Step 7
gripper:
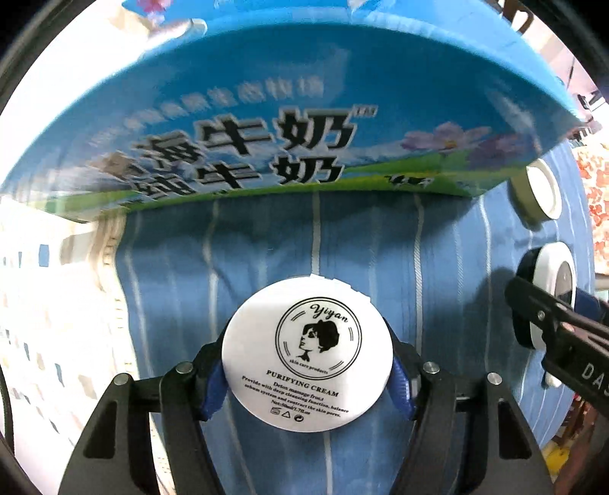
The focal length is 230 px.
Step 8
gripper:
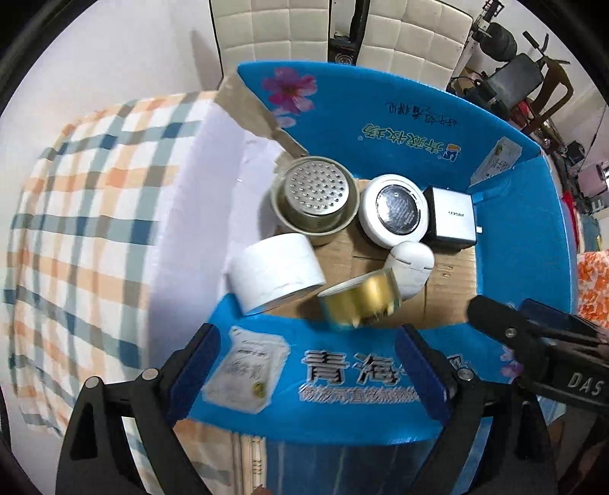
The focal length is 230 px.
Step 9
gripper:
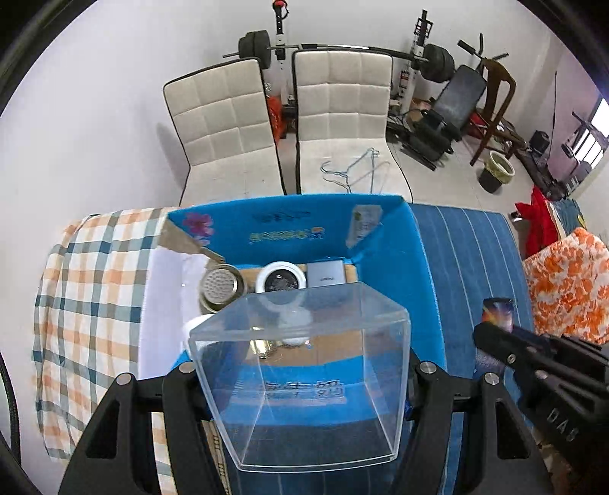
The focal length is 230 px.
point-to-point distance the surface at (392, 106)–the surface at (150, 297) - 211 cm
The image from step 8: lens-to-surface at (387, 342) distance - 19 cm
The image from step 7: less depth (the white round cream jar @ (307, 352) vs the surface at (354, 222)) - The white round cream jar @ (307, 352)
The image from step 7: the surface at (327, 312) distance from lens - 9 cm
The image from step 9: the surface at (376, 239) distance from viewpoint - 33 cm
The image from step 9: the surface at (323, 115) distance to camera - 83 cm
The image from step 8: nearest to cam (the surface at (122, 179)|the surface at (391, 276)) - The surface at (391, 276)
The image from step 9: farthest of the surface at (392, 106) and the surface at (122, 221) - The surface at (392, 106)
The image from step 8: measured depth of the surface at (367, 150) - 22 cm
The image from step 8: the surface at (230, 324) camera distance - 19 cm
